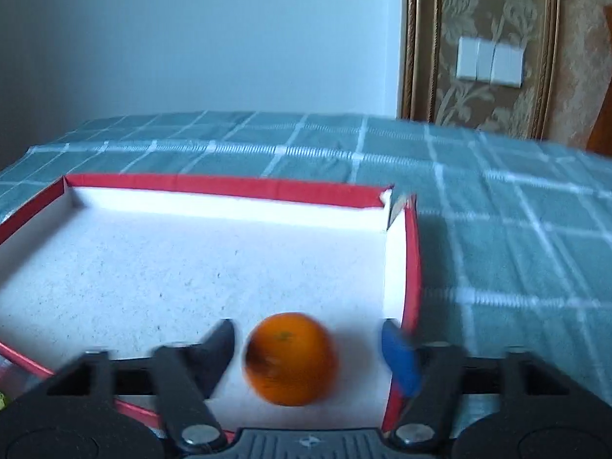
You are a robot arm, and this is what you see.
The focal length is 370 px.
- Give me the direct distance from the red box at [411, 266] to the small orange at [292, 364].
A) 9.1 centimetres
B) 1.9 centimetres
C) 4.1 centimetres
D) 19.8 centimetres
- A)
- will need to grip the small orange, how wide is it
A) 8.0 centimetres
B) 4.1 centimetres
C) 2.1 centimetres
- B)
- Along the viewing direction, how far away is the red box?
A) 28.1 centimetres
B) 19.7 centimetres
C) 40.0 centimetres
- B)
